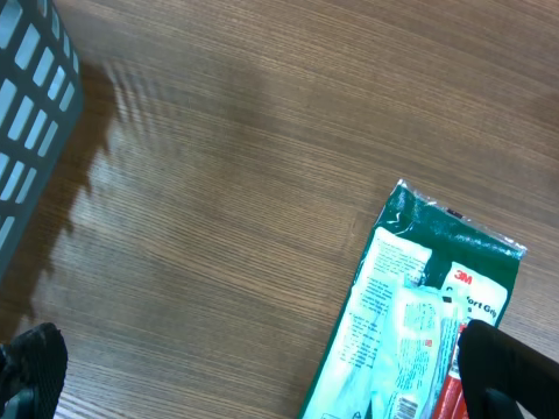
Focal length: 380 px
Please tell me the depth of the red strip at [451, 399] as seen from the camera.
285mm
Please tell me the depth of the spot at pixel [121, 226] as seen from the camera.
308mm
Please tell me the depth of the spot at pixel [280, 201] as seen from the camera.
330mm
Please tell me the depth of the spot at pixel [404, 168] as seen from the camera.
350mm
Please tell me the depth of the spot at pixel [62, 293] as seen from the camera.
295mm
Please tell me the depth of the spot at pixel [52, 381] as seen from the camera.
86mm
